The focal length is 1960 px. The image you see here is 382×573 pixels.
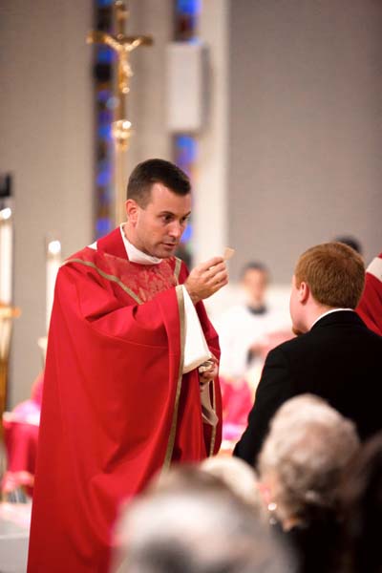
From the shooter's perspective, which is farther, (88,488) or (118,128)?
(118,128)

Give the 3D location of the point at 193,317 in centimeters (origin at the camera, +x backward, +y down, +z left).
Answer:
(-658, 10, -1)

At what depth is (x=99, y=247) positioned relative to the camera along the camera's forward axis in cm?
702

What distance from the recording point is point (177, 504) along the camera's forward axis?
119 inches

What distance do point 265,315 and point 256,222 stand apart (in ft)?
7.33

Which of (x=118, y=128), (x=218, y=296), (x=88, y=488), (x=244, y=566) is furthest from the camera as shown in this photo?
(x=218, y=296)

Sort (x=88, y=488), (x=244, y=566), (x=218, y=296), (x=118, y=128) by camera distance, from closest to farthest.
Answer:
(x=244, y=566) → (x=88, y=488) → (x=118, y=128) → (x=218, y=296)

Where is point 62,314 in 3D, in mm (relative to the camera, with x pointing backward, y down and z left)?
(-6747, 97, 441)

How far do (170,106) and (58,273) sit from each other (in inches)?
487

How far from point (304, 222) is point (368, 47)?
180 cm

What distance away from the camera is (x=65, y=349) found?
6717mm

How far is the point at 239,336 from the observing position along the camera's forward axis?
16.5 m

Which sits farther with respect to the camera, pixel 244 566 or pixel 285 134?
pixel 285 134

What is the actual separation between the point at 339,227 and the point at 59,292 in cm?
1242

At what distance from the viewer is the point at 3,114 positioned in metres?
19.7

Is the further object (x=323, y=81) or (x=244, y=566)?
(x=323, y=81)

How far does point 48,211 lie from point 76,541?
43.1 feet

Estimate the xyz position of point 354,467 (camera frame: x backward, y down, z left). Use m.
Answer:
(-3.53, 0.33, -0.29)

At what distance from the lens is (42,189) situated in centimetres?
1970

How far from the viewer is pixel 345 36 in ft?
62.1

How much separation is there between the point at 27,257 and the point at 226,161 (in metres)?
2.29

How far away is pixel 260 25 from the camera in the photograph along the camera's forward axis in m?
19.0

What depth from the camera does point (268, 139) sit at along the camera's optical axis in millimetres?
19072
